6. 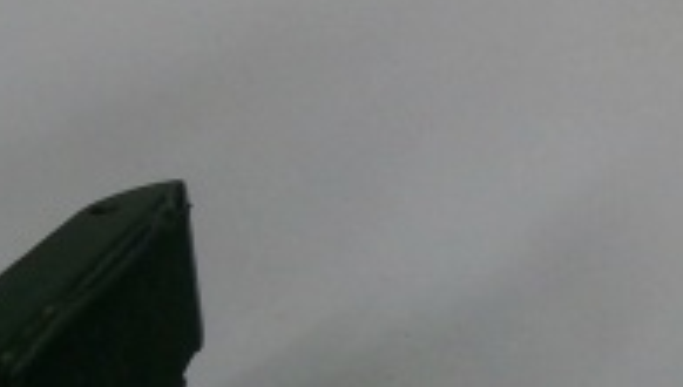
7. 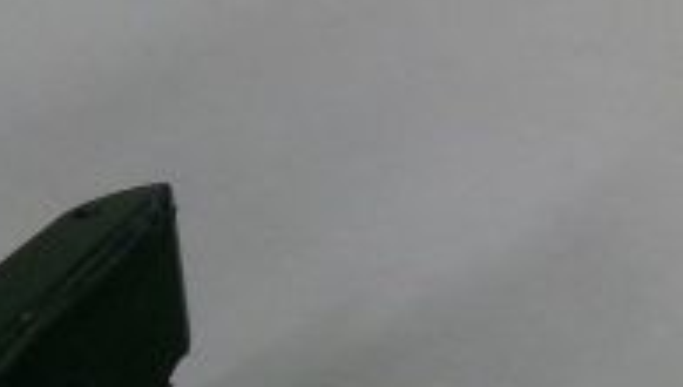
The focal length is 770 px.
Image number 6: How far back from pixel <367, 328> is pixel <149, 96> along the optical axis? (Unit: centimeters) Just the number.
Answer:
2.8
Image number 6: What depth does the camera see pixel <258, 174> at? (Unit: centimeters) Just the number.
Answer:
15.5
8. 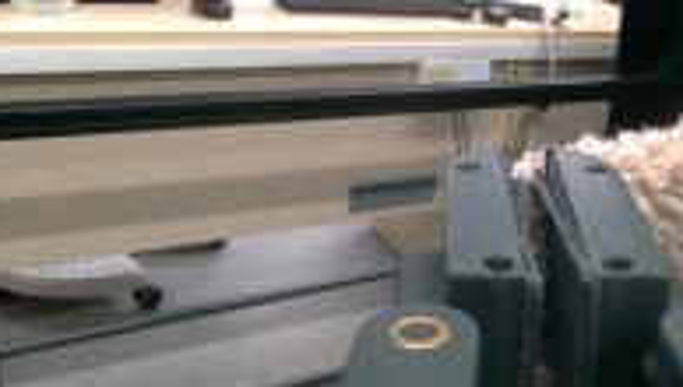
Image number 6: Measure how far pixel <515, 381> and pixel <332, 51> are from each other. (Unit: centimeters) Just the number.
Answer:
8.3
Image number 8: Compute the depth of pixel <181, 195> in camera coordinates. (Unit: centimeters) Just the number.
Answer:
149.0
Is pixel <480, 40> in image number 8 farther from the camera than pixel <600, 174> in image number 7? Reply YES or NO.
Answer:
YES.
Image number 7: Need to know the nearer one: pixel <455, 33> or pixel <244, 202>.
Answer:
pixel <244, 202>
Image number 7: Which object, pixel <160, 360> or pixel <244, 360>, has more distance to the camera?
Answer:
pixel <244, 360>
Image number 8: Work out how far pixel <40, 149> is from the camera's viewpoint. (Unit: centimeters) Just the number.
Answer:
135.7
